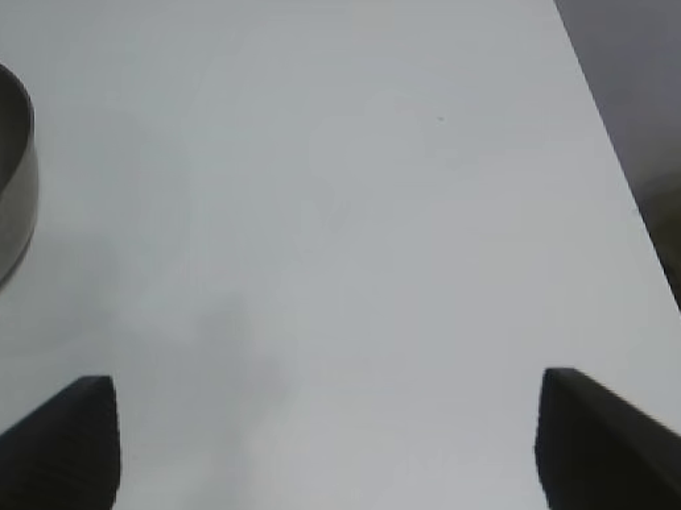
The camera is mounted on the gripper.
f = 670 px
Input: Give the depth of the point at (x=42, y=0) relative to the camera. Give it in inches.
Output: The camera is 24.2 in from the point at (x=42, y=0).
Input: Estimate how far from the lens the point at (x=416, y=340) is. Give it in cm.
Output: Roughly 40.0 cm from the viewpoint.
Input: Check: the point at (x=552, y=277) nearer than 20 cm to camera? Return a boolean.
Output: false
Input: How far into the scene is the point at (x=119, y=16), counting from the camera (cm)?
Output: Its depth is about 60.1 cm.
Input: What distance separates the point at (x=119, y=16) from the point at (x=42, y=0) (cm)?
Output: It comes to 7.9 cm.
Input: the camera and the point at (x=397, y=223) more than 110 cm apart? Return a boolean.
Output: false
